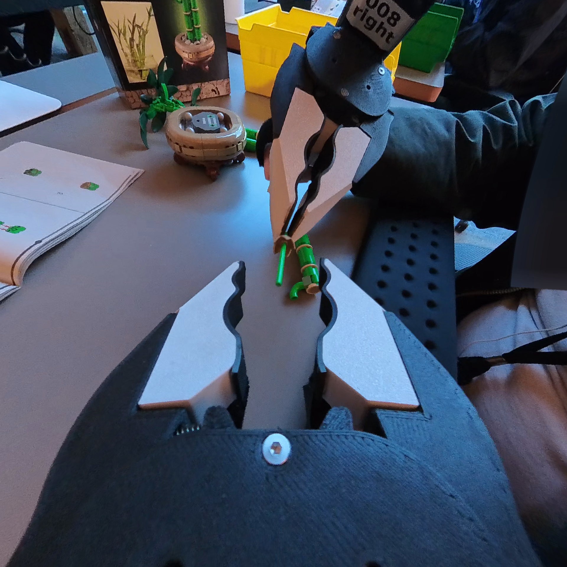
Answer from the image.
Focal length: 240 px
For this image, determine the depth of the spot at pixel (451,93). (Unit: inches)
31.3
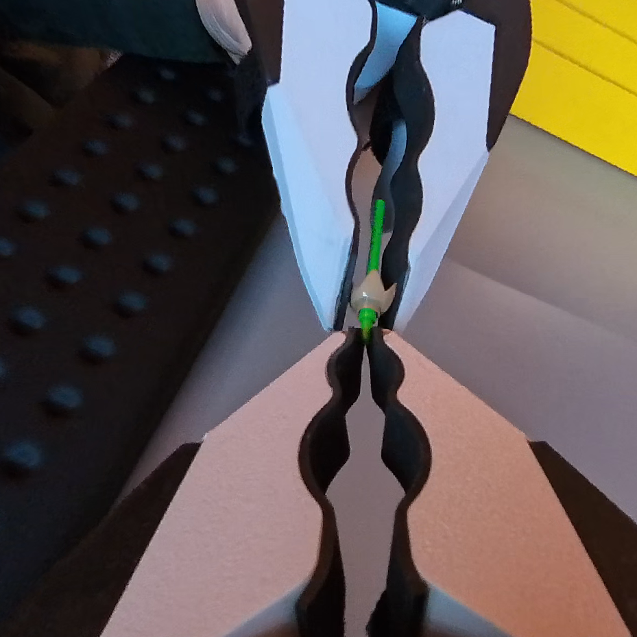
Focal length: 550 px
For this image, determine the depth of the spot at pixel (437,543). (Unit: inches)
2.8
